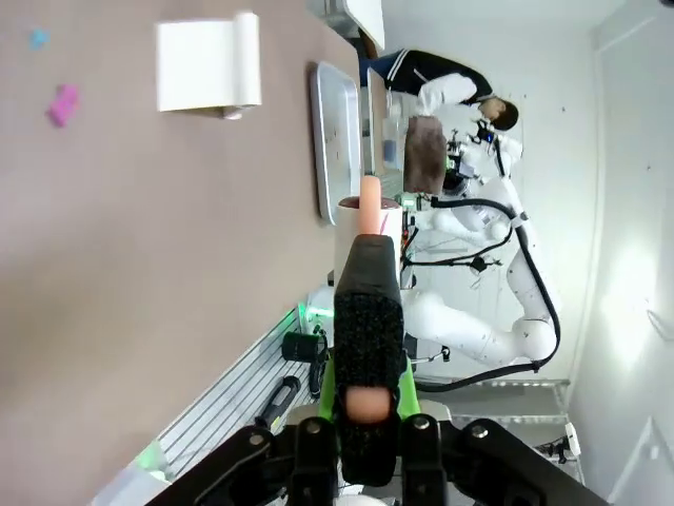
Please report the distance between the lens and the spot at pixel (540, 434). I need it in inches. Roughly is fine. Don't use digits.
One hundred twenty-five inches.
Please report the distance between the lens and the spot at pixel (359, 416). I need it in inches. Roughly is fine. Don't use digits.
Four inches.
Please report the distance between the lens and the spot at pixel (566, 141). I need it in inches. Roughly is fine. Don't use digits.
One hundred twenty inches.
Please report the distance between the lens and the spot at pixel (331, 430). I need it in inches. Roughly is fine. Don't use digits.
Four inches.
